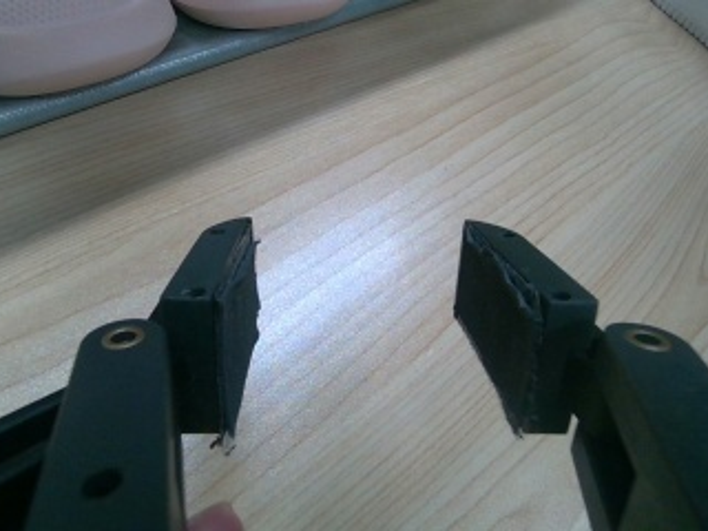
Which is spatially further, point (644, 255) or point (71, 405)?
point (644, 255)

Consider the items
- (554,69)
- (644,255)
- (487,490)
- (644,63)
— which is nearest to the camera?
(487,490)

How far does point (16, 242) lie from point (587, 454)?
16.0 centimetres

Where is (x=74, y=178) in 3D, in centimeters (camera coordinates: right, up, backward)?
(-9.6, 3.0, -15.9)

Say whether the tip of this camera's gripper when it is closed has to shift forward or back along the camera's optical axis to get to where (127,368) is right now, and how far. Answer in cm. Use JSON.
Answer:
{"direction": "back", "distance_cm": 4.2}

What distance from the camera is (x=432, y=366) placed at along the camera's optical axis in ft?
0.526

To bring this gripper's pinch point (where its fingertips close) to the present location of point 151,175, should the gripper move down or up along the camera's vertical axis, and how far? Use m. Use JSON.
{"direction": "up", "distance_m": 0.027}

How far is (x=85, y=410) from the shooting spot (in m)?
0.058

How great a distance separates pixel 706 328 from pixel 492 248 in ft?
0.518

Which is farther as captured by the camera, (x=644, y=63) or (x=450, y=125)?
(x=644, y=63)

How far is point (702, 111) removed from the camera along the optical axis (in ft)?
0.959

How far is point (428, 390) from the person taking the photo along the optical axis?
0.155 meters

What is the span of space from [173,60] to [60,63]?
0.162 feet

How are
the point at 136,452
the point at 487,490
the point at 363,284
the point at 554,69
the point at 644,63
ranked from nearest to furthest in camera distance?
the point at 136,452
the point at 487,490
the point at 363,284
the point at 554,69
the point at 644,63

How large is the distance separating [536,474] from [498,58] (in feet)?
0.694

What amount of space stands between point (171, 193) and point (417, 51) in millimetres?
152

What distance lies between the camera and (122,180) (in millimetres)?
163

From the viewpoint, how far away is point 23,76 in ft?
0.470

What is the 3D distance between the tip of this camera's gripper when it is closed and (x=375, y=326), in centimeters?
6.0

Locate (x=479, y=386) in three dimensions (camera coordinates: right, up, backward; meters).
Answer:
(0.041, -0.040, -0.161)

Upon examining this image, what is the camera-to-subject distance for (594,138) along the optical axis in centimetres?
25.0

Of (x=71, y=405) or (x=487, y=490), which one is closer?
(x=71, y=405)

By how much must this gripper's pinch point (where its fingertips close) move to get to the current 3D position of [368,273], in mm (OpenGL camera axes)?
(6, -7, -64)

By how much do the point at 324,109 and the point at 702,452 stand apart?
0.184 metres

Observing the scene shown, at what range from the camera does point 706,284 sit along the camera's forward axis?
21.6cm

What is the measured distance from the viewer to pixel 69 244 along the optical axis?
14.7 cm

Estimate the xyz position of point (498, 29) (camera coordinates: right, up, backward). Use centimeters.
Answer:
(8.3, 13.6, -28.0)
